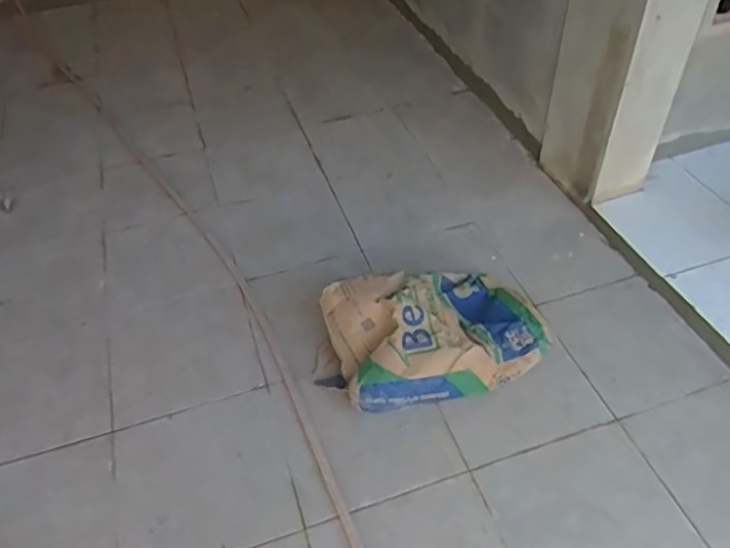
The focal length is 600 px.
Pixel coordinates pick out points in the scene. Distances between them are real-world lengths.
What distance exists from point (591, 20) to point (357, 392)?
51.89 inches

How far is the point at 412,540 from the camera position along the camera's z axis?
4.214 ft

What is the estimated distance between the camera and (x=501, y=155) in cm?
223.1

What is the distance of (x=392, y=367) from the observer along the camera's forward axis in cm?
140.9

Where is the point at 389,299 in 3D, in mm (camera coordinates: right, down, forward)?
(62, 64, 1531)

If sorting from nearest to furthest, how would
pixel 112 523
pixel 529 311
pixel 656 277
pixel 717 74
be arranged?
pixel 112 523 < pixel 529 311 < pixel 656 277 < pixel 717 74

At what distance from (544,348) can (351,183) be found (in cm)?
94.9

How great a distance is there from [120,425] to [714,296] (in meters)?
1.630

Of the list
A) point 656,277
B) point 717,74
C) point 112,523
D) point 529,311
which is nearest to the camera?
point 112,523

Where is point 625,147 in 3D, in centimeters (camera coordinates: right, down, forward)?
(80.0, -38.8, 183.3)

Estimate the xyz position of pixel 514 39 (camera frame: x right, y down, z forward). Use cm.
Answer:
(59.3, -93.1, 237.7)

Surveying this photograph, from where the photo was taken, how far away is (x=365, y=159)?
2217 millimetres

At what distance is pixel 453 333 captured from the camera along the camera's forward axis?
1.492m

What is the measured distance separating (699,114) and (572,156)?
0.499 metres

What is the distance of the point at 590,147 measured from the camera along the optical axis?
190.1cm

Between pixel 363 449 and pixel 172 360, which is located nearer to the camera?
pixel 363 449

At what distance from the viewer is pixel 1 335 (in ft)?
5.710

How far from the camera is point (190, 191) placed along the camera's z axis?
2170 millimetres

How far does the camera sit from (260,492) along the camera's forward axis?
1.371 m

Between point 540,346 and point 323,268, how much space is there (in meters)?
0.687

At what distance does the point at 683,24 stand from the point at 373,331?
3.848ft

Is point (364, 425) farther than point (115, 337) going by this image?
No

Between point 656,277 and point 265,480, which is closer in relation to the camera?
point 265,480
